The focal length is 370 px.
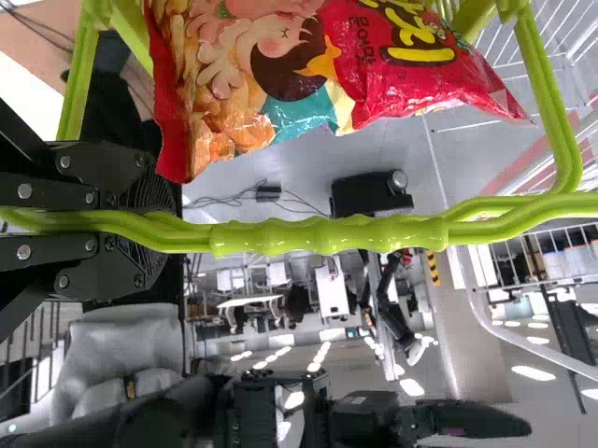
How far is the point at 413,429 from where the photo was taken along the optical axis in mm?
287

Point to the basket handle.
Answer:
(326, 236)

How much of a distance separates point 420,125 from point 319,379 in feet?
6.852

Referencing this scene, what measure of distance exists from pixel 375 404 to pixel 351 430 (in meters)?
0.030

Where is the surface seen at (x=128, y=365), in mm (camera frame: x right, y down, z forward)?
(-537, 459, 1151)

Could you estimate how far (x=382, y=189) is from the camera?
2694 millimetres

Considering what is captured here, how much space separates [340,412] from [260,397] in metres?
0.083

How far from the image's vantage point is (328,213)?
11.658 ft

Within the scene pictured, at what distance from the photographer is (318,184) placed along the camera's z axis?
2.871m

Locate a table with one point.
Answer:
(251, 301)

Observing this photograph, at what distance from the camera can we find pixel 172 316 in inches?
49.04

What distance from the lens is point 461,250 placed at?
0.550 meters

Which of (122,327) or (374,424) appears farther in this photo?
(122,327)

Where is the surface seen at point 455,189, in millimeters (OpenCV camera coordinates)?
(1421, -285, 3309)

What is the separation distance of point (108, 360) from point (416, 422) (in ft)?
3.674

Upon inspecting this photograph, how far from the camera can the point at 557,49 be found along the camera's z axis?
2.047 ft

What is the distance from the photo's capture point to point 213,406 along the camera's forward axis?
14.19 inches
